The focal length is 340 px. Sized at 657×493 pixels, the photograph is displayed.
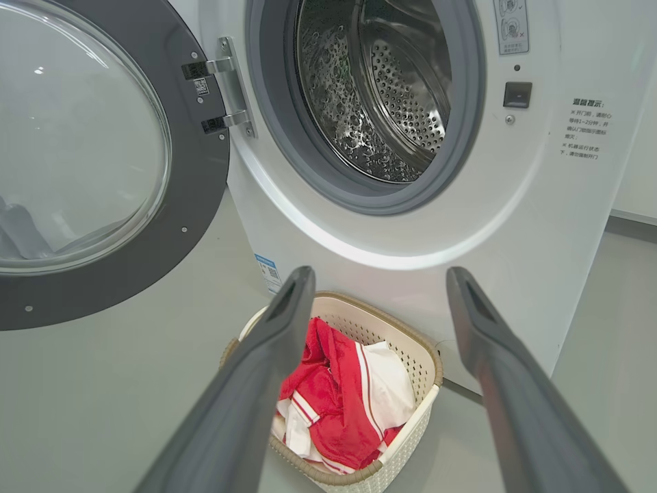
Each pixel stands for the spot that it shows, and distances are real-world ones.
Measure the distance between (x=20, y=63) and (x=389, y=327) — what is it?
539 millimetres

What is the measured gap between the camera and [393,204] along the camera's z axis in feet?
1.440

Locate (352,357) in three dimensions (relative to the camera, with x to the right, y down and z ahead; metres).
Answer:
(0.037, 0.174, 0.514)

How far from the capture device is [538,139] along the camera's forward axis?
292 millimetres

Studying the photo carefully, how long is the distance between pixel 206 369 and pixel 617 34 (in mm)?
769

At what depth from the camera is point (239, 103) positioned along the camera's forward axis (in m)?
0.531

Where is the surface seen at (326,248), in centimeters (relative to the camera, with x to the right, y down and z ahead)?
(-0.3, 0.4, 54.4)

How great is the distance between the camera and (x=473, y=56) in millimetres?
301

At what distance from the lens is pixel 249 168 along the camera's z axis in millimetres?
576

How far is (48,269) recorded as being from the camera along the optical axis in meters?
0.450

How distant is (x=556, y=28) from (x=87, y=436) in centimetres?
86.0

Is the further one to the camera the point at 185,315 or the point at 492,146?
the point at 185,315

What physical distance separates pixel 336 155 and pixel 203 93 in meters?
0.202

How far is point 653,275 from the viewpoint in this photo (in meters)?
0.660

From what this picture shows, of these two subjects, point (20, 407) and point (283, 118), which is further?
point (20, 407)

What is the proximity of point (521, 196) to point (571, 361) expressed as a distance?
420 mm

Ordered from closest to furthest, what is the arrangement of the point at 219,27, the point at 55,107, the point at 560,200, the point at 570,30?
the point at 570,30 < the point at 560,200 < the point at 55,107 < the point at 219,27

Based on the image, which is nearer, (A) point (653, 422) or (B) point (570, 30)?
(B) point (570, 30)

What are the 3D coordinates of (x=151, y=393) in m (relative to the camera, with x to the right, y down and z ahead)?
(-0.342, 0.285, 0.664)

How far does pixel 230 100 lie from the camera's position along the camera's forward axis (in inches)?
20.83

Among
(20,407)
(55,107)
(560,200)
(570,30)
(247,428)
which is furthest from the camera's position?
(20,407)

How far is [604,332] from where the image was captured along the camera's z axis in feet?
1.875

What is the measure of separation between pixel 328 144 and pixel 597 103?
34.1 centimetres
